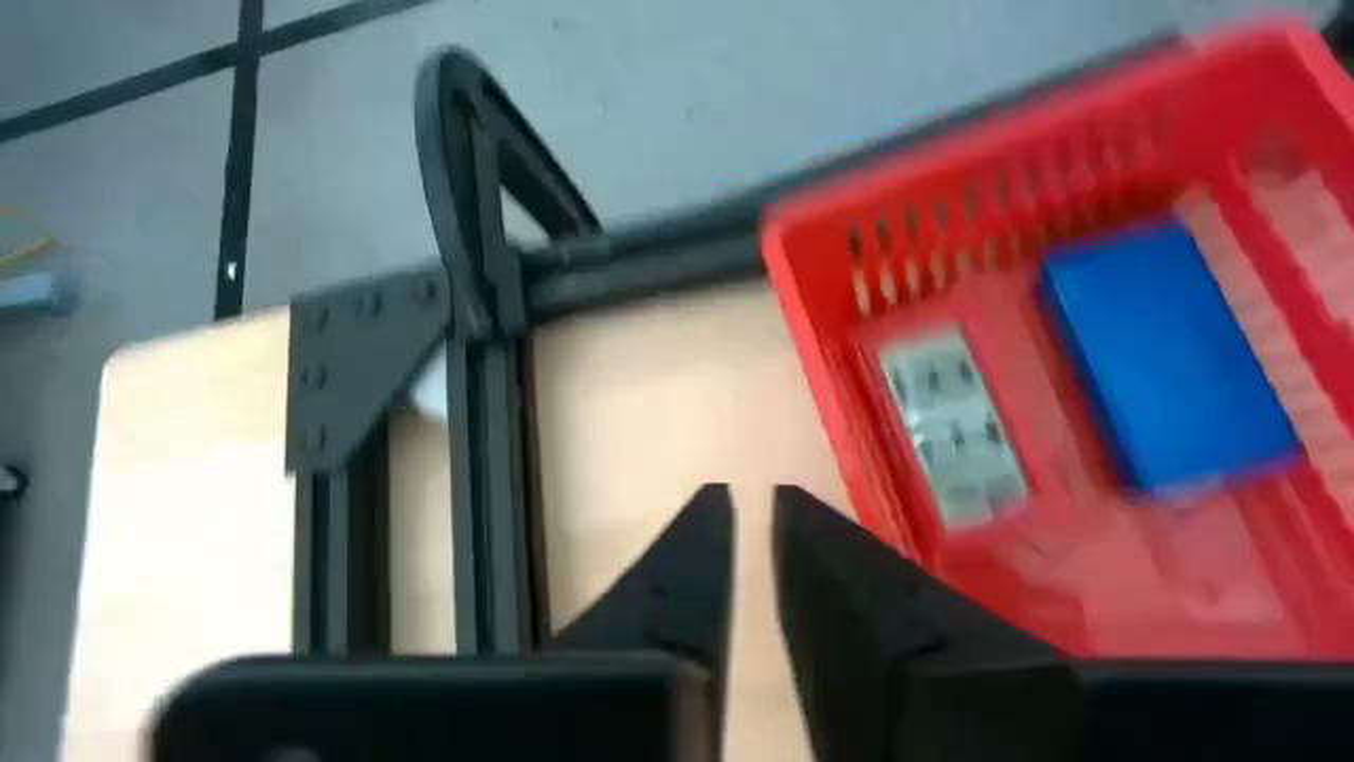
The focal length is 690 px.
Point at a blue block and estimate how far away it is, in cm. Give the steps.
Pixel: (1164, 352)
Edge pixels: (1111, 237), (1219, 481)
Span in pixels = √((1219 - 1111)² + (481 - 237)²) = 267 px
Actual span ≈ 6.2 cm
Depth = focal length · actual span / span in pixels = 690 · 6.2 / 267 = 16.0 cm
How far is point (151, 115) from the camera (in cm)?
153.1
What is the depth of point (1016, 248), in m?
0.176
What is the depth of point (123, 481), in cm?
25.2
